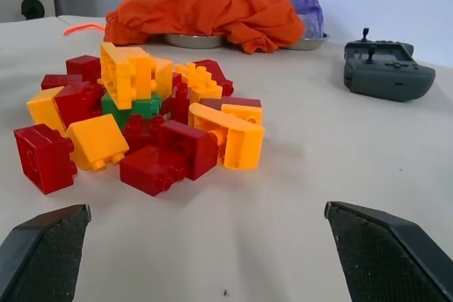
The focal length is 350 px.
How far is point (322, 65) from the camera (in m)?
0.539
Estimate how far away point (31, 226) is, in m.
0.076
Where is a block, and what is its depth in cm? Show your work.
Location: (47, 165)
Opposite edges: (39, 124), (56, 190)
Span in pixels = √((56 − 39)² + (190 − 124)²) = 68 px
True span ≈ 4.1 cm
Distance from the camera = focal length × true span / span in pixels = 350 × 4.1 / 68 = 21.1 cm
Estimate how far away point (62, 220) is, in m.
0.084
